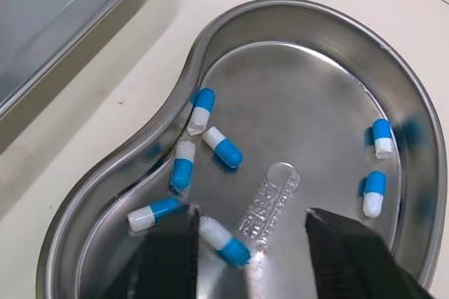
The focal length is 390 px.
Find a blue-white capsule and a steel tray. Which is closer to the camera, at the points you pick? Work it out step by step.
Blue-white capsule: pixel (217, 141), depth: about 15.7 cm
Steel tray: pixel (303, 78), depth: about 18.6 cm
Depths: 15.7 < 18.6
Closer to the camera: blue-white capsule
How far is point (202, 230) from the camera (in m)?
0.15
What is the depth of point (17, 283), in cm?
13.1
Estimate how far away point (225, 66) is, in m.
0.17
